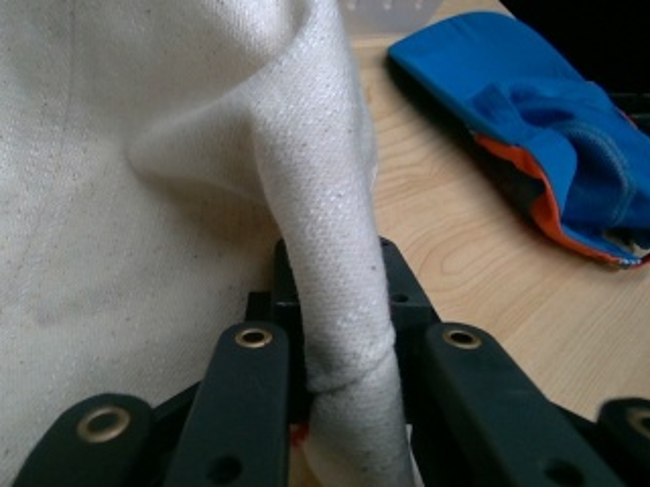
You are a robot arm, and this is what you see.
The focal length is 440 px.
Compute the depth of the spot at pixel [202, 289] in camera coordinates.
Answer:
15.7 centimetres
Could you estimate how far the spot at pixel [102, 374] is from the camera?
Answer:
12.2 centimetres
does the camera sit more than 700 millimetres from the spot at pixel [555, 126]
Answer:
No
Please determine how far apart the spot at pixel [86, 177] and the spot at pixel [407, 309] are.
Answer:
13.2 centimetres
